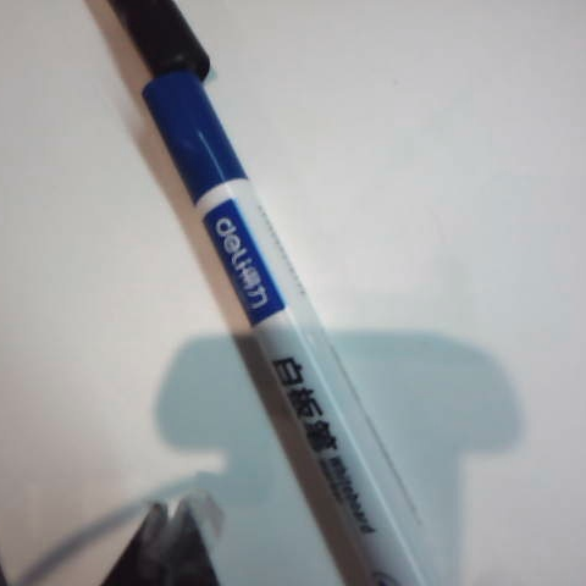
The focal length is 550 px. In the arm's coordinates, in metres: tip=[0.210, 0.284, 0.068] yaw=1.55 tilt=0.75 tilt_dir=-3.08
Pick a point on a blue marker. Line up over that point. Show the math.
Blue marker: at (249, 280)
Going straight down, the gripper lands at: (201, 479)
Gap right in the picture ≈ 0.011 m
Gap up in the picture ≈ 0.044 m
Picture right, in the arm's axes = (cos(yaw), sin(yaw)) = (cos(1.55), sin(1.55)) = (0.021, 1.000)
Picture up, in the arm's axes = (-sin(yaw), cos(yaw)) = (-1.000, 0.021)
Move = gap right × picture right + gap up × picture up = 0.011 × (0.021, 1.000) + 0.044 × (-1.000, 0.021) = (-0.044, 0.012) m
New position = tip + move = (0.210, 0.284) + (-0.044, 0.012) = (0.166, 0.296) m
Length of the move = √((-0.044)² + 0.012²) = 0.046 m
Already lined up (within 0.02 m)? 0.046 ≥ 0.02, so no
